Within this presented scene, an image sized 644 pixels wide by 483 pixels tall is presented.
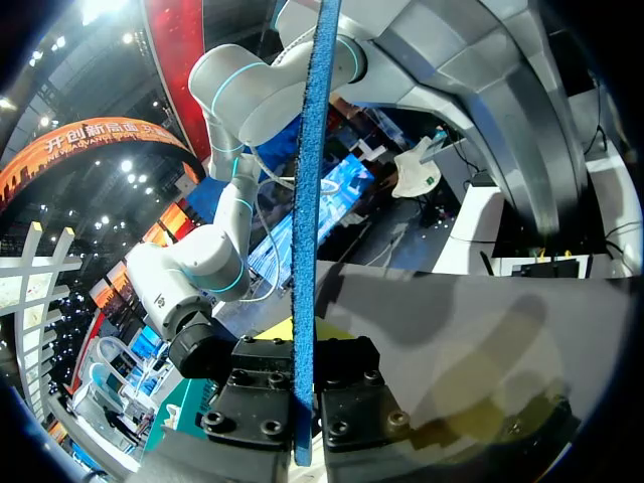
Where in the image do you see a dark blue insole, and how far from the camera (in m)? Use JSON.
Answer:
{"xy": [307, 230], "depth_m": 0.061}

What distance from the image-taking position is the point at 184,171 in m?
5.703

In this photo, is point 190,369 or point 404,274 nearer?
point 190,369

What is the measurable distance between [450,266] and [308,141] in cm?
69.9

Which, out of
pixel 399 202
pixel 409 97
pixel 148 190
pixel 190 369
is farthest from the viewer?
pixel 148 190

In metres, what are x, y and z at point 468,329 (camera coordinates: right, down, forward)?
(0.203, 0.117, 0.210)

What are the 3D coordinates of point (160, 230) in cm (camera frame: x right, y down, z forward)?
(-492.6, -31.4, 551.0)

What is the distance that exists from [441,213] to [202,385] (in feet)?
7.087

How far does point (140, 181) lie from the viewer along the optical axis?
174.88 inches

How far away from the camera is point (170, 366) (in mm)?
3865

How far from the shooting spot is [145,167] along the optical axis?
4.261 metres

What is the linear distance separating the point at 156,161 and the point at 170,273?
251.17 inches

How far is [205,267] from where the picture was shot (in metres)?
0.340

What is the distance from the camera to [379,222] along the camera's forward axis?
284.0cm

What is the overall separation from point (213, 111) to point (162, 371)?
6175 millimetres

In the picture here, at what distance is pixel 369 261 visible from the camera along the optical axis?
227.8cm

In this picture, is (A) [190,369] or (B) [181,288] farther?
(B) [181,288]

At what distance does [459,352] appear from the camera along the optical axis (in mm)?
197
